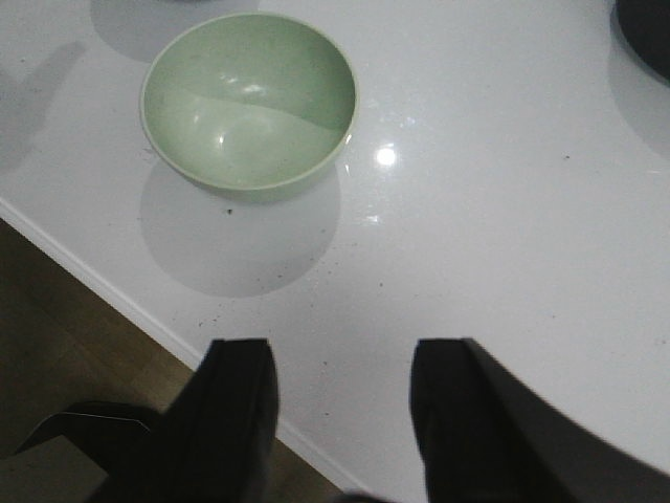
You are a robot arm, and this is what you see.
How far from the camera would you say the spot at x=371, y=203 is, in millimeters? 357 millimeters
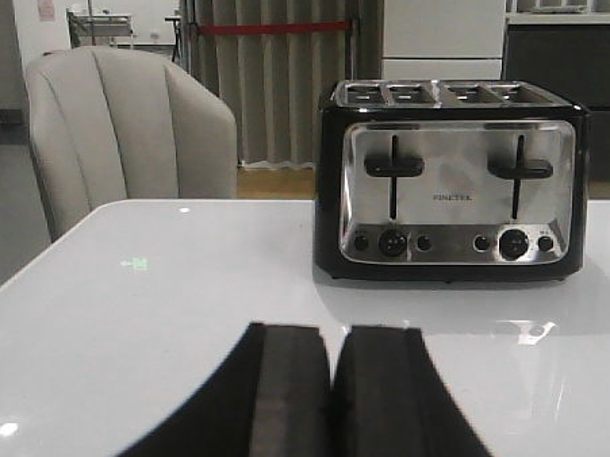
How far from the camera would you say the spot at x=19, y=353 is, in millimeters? 544 millimeters
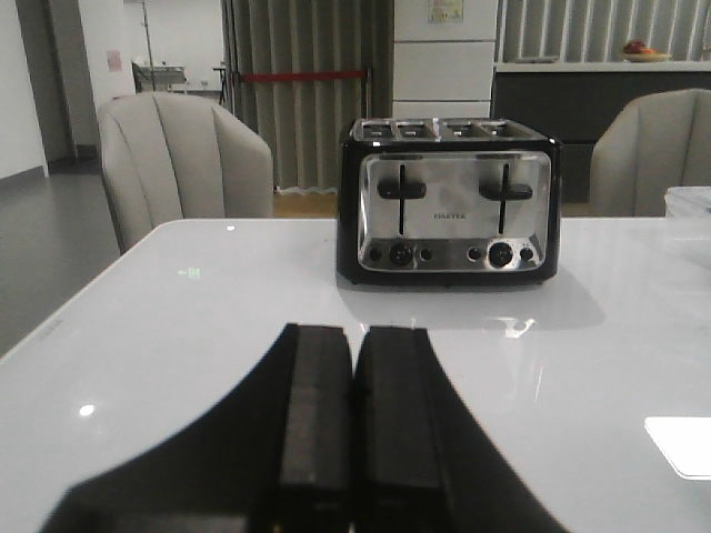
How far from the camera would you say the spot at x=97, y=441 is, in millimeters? 400 millimeters
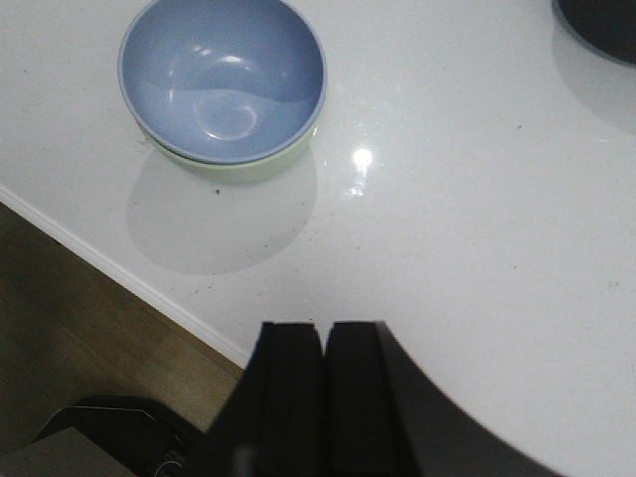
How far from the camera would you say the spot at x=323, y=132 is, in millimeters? 393 millimeters
